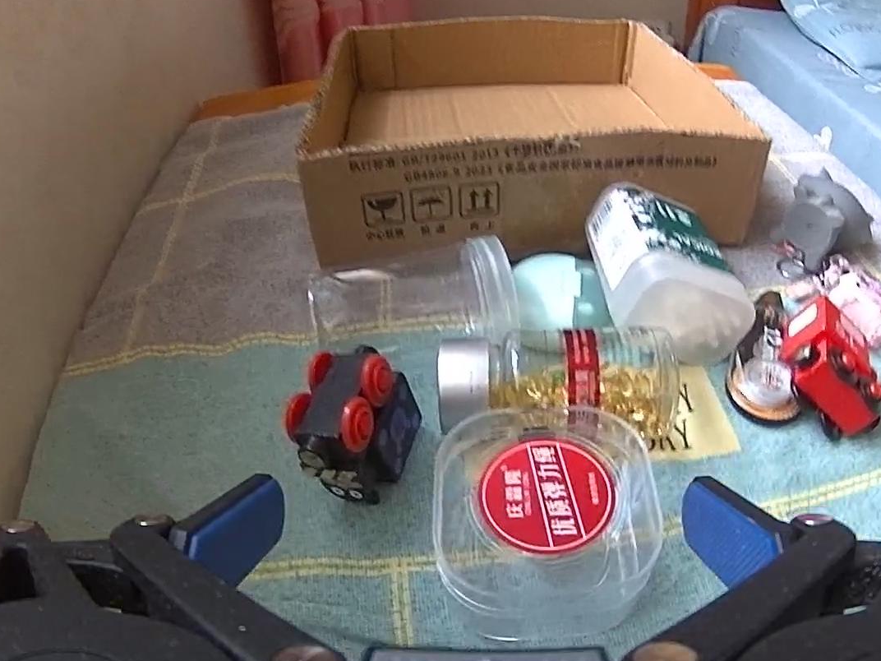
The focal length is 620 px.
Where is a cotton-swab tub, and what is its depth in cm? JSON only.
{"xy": [665, 270], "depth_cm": 25.1}
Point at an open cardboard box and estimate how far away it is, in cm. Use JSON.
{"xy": [533, 171], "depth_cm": 29.7}
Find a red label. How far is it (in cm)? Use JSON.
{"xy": [547, 508], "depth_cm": 18.8}
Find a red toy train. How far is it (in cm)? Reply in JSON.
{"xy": [833, 364], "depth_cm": 23.0}
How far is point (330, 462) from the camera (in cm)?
20.8
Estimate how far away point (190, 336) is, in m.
0.300
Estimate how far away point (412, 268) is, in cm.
32.8
